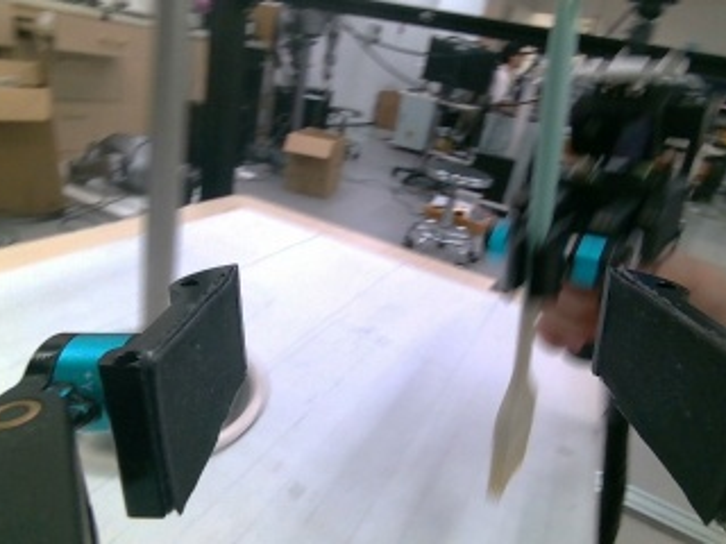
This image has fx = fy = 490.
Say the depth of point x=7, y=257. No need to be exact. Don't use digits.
Forty-six centimetres

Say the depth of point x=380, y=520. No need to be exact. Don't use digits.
Twenty-seven centimetres

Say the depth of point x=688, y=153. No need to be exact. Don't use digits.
Twenty-three centimetres

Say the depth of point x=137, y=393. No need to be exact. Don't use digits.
Six centimetres

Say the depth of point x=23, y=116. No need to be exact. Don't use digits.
One hundred eighty-five centimetres

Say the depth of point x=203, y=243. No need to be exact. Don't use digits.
Fifty-seven centimetres

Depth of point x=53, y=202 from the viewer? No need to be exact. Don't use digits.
Two hundred eight centimetres

